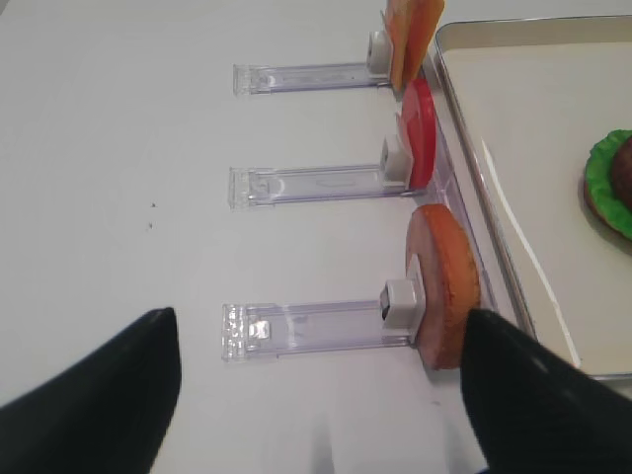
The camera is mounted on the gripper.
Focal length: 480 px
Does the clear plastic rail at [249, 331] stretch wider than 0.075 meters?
nope
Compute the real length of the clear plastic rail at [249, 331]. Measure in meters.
~0.116 meters
